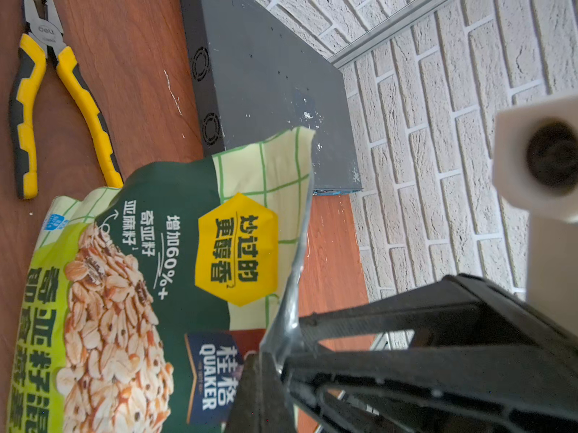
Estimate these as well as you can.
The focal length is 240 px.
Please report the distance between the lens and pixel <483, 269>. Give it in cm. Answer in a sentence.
It's about 60.0 cm away.
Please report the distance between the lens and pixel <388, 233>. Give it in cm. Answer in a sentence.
It's about 69.9 cm away.
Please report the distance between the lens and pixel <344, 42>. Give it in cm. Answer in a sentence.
It's about 66.1 cm away.
